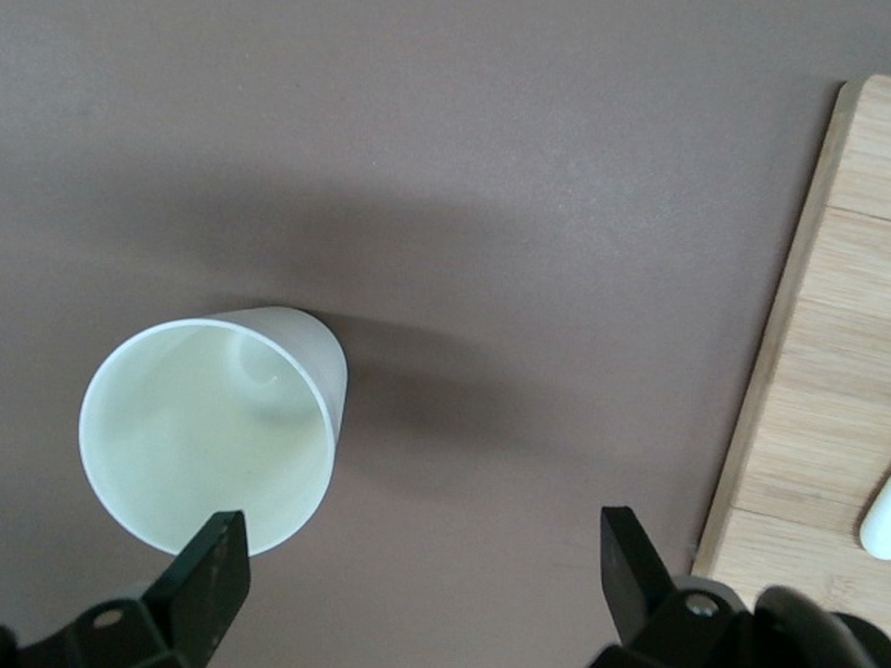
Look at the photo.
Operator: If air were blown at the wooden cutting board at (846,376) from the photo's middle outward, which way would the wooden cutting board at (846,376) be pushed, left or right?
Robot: right
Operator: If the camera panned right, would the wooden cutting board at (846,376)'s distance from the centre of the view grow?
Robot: no
